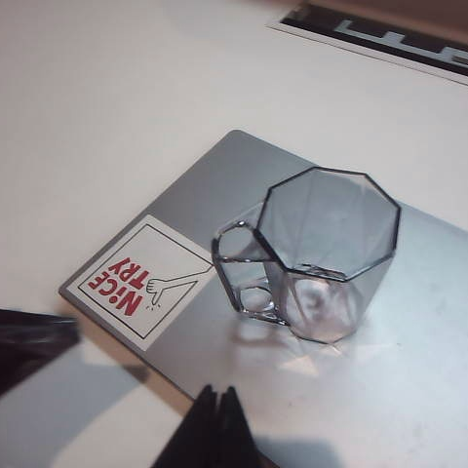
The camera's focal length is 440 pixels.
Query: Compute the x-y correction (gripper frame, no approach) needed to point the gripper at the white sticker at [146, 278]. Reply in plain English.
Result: Shift 8.8 cm left and 13.5 cm down.
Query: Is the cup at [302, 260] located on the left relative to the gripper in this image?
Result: no
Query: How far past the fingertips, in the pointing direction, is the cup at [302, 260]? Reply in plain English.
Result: I'd say 22.5 cm.
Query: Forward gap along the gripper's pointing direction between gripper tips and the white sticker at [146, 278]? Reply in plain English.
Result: Something like 21.9 cm.
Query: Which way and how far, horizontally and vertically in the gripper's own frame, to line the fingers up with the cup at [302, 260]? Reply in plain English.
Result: Move 3.6 cm right and 12.0 cm down.
